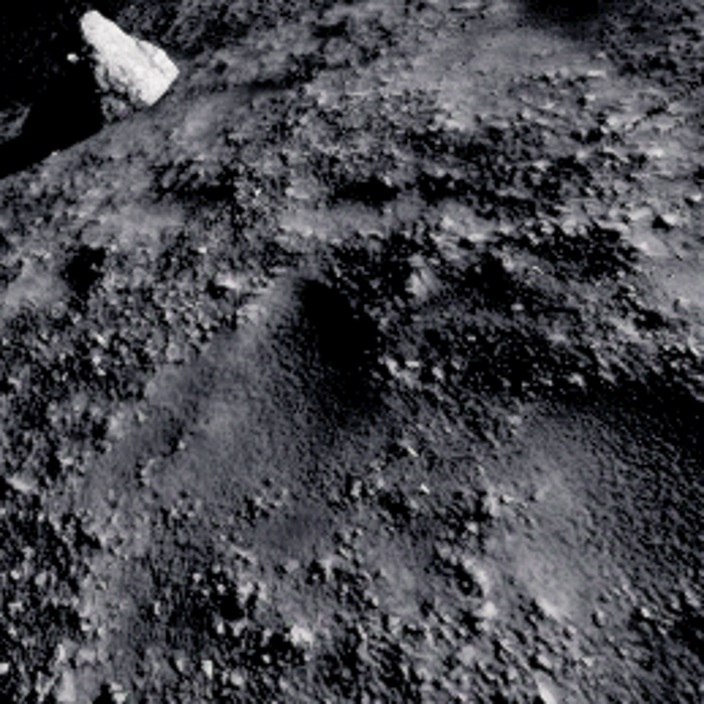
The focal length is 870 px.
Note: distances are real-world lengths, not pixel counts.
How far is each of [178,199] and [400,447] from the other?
3.42m

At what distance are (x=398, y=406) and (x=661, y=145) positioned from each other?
2116 mm

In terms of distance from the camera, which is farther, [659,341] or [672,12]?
[672,12]

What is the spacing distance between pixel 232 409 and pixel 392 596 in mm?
1282

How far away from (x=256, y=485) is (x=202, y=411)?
1.99 feet

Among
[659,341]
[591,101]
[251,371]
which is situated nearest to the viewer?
[659,341]

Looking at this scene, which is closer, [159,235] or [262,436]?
[262,436]

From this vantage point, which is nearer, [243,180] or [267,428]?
[267,428]

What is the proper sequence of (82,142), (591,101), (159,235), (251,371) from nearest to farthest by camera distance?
1. (251,371)
2. (591,101)
3. (159,235)
4. (82,142)

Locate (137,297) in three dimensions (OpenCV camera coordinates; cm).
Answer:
(-130, -33, 509)

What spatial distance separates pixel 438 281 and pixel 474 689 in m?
2.06

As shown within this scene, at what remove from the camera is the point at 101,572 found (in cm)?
341

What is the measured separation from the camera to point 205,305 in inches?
187

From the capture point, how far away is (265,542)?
3296 millimetres

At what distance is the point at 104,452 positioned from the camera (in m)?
3.98

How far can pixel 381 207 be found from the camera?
5.07 meters

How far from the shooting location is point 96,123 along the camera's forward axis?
8620mm

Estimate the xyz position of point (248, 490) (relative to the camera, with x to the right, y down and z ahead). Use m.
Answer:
(-0.43, 0.55, 3.52)

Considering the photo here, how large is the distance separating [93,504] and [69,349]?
4.52ft

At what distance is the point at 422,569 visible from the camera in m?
3.03

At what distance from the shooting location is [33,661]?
3.16m

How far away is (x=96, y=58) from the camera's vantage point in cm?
857

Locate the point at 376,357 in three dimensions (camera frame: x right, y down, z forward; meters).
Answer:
(0.07, 0.01, 3.94)
